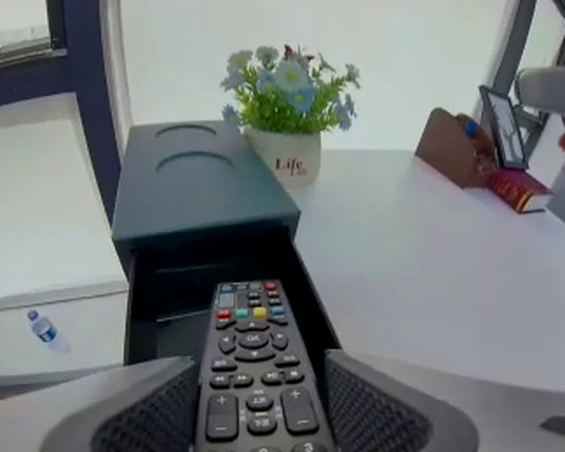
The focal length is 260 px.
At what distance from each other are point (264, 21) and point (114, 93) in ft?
1.399

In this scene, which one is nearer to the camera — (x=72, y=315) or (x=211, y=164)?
(x=211, y=164)

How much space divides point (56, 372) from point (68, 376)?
52mm

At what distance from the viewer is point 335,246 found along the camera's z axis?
29.3 cm

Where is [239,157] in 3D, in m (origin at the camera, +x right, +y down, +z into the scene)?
(-0.046, -0.074, 0.278)

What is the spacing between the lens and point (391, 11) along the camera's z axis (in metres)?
0.695

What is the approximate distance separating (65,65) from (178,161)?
1.600ft

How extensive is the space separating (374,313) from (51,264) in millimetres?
1085

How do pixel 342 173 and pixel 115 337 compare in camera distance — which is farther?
pixel 115 337

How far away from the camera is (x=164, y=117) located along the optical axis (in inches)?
25.61

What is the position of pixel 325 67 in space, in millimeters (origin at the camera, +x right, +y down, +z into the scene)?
(61, -214, 326)

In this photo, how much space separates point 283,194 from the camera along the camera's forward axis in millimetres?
232

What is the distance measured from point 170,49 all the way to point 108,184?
0.384 meters

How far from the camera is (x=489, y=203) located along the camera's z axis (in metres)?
0.471

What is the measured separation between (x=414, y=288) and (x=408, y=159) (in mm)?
395

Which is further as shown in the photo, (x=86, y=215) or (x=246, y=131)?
(x=86, y=215)

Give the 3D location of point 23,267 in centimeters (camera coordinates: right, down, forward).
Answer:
(-96.4, 15.6, 71.5)

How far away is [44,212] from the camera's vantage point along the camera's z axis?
64.9 centimetres

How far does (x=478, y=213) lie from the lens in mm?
425

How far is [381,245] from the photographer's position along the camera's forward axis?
31.0 centimetres

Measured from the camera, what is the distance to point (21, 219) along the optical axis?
62.0 centimetres

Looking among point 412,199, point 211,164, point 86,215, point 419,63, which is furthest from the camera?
point 419,63

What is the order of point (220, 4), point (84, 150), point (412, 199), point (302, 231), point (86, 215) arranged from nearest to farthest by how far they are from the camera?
point (302, 231) → point (412, 199) → point (220, 4) → point (84, 150) → point (86, 215)
